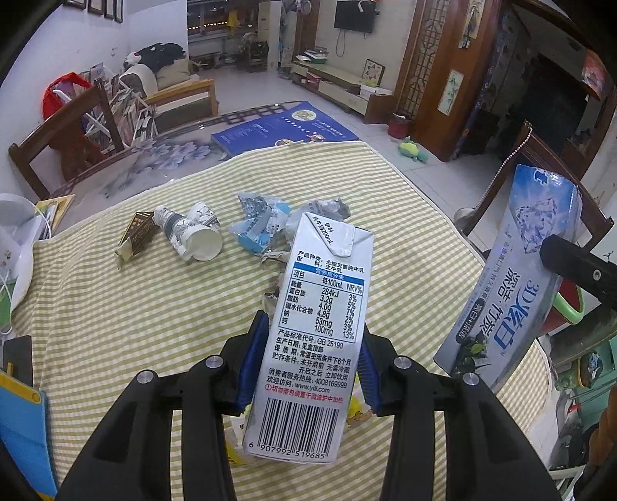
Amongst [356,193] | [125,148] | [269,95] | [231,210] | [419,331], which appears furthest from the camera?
[269,95]

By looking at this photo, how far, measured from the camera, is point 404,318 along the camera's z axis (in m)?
0.240

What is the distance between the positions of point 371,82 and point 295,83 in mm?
1386

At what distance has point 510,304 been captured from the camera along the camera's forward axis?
0.332 feet

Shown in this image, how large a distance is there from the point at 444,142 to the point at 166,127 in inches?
97.44

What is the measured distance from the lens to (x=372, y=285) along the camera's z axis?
10.19 inches

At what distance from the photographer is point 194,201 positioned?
0.308 m

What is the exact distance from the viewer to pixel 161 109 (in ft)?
4.140

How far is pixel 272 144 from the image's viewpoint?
395 millimetres

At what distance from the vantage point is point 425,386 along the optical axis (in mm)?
63

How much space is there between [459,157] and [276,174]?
2.688m

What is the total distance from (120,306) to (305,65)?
11.943 ft

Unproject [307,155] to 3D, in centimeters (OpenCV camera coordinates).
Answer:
(-0.2, -17.7, 37.7)

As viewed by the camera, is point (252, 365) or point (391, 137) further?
point (391, 137)

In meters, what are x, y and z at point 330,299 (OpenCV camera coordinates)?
(0.009, 0.016, 0.096)

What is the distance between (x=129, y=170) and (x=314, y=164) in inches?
14.94

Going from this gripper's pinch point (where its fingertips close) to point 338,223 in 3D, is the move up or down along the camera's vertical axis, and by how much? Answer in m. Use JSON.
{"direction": "up", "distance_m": 0.052}

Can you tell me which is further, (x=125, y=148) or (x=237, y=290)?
(x=125, y=148)

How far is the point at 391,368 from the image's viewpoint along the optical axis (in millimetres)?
75

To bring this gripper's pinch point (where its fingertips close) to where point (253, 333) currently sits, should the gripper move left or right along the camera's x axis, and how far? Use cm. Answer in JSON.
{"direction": "left", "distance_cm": 2.3}

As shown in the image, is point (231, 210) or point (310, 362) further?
point (231, 210)

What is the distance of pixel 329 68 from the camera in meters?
2.432

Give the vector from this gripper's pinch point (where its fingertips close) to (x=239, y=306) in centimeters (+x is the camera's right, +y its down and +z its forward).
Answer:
(-7.0, 1.2, 10.1)

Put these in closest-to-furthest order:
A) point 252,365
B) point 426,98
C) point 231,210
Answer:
point 252,365
point 231,210
point 426,98

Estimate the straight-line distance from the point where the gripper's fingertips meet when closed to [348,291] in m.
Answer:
0.042

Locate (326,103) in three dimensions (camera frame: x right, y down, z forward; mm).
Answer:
(223, -1934, 2461)

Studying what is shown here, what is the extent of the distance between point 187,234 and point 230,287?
7.2cm
